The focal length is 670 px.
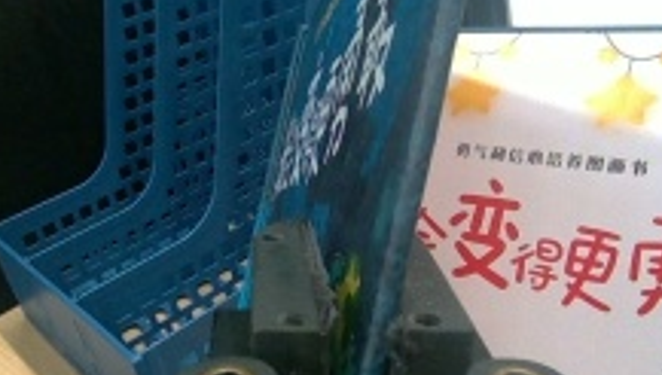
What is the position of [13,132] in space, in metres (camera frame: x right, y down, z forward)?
(-0.600, -0.104, 1.215)

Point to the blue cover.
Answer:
(364, 102)

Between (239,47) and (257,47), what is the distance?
0.017 metres

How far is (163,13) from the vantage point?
480 millimetres

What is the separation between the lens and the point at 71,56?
1257 mm

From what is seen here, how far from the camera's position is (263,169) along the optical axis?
1.541 feet

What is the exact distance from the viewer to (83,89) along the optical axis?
1.288m

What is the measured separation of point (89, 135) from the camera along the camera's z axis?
4.333 feet

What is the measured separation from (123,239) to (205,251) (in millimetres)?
92

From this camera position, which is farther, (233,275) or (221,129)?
(233,275)

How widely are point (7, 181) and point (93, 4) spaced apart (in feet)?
1.235

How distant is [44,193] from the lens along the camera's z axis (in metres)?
1.292

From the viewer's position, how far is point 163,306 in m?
0.440

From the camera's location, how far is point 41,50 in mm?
1216

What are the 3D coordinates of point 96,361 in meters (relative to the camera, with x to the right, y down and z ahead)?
(-0.147, 0.108, 0.396)

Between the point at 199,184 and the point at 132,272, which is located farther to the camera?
the point at 199,184

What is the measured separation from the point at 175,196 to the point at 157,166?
0.032m

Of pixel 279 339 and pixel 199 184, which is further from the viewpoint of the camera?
pixel 199 184
